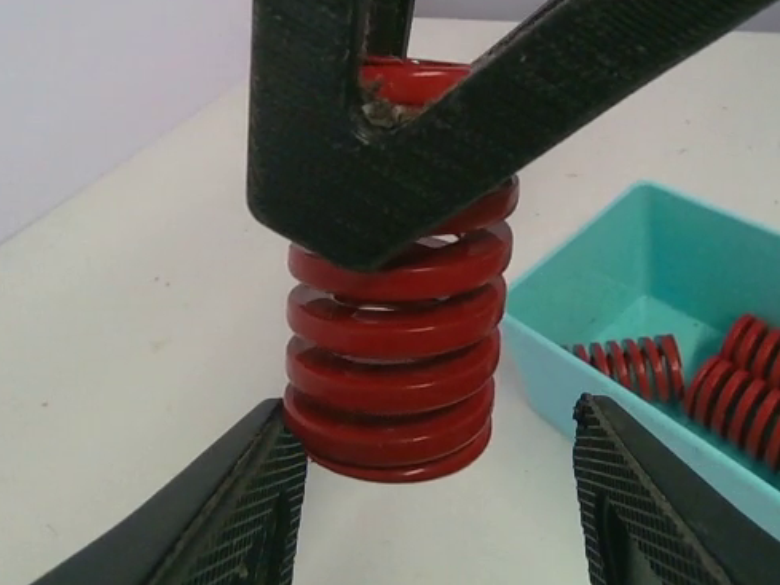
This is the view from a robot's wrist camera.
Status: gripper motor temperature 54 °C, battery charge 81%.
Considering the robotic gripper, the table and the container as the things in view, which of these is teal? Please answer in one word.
Container
relative position of the spring at (399, 345) wrt fingertips in gripper coords
Estimate: 4 millimetres left, 25 millimetres up and 10 millimetres back.
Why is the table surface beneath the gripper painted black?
The table surface is not black; it is white or off-white.
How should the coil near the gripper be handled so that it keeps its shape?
Grip gently, without over-squeezing.
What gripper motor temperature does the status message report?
54 °C
